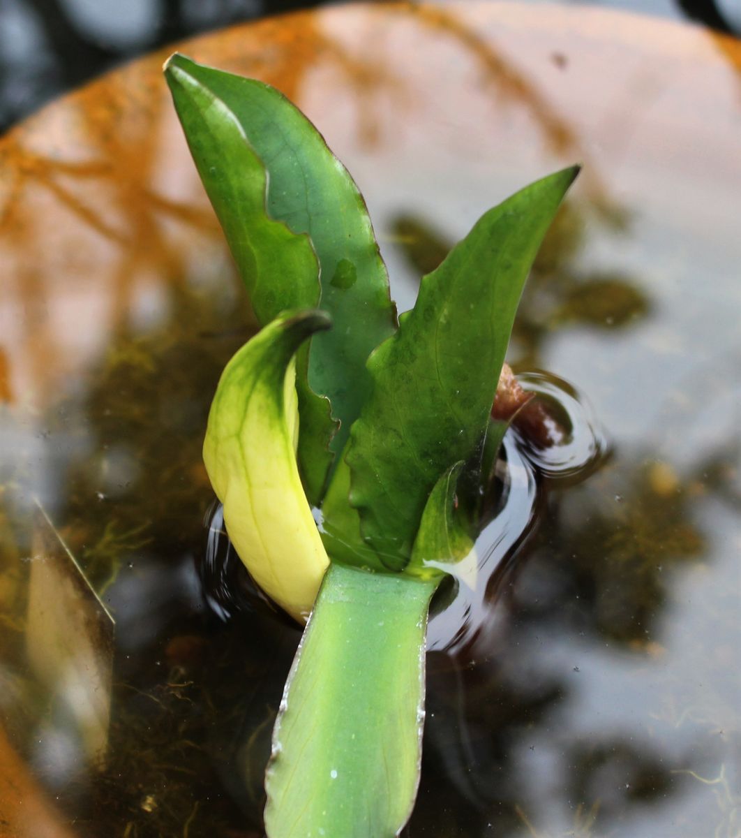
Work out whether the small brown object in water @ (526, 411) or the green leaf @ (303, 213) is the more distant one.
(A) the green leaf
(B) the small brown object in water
B
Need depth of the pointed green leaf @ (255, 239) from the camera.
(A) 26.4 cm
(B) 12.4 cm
A
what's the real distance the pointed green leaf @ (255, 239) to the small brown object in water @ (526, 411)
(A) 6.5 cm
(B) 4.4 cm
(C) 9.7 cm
C
